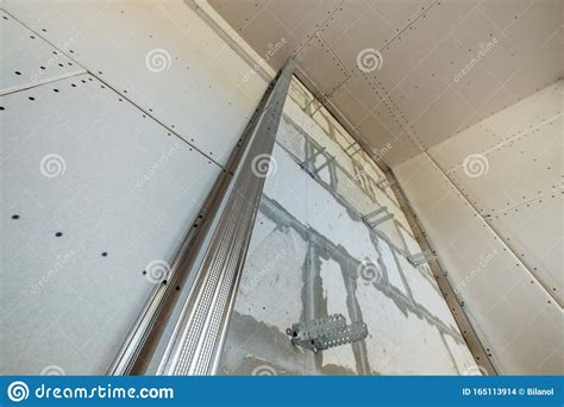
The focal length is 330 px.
### From where this photo was taken, how far away is the metal framing profile at 217,250?
Around 1.59 meters.

### From the camera, how far is the point at 137,312?
Around 1.46 meters.

### depth from camera for the point at 18,349
Around 1.23 meters.

